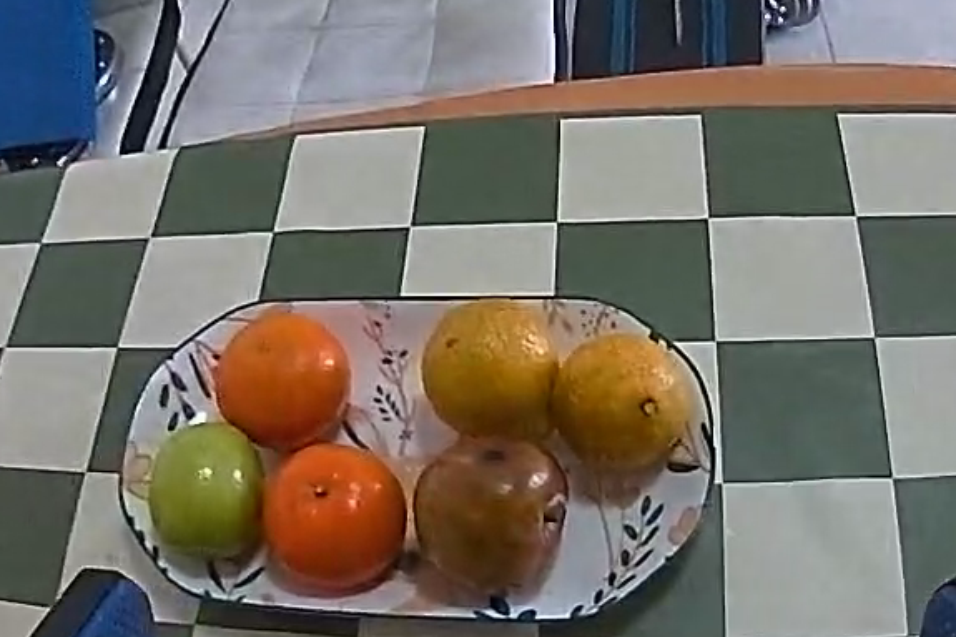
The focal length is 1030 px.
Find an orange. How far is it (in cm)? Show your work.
Location: (276, 380)
Endpoints: (236, 333), (331, 429)
Span in pixels = √((331 - 236)² + (429 - 333)²) = 135 px
True span ≈ 6.2 cm
Depth = focal length × true span / span in pixels = 1030 × 6.2 / 135 = 47.3 cm
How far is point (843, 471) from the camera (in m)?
0.450
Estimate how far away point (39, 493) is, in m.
0.489
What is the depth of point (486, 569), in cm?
39.5
